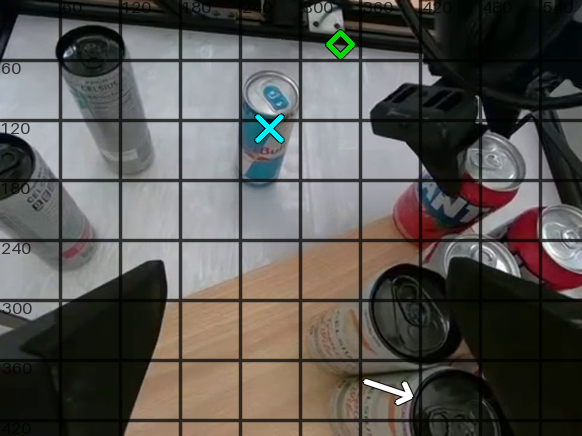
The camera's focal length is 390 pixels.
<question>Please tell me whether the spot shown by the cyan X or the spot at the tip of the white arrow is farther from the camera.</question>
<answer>The spot shown by the cyan X</answer>
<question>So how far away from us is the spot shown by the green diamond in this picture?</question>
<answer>Approx. 579 millimeters</answer>
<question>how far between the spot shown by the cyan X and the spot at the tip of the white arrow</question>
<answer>Approx. 239 millimeters</answer>
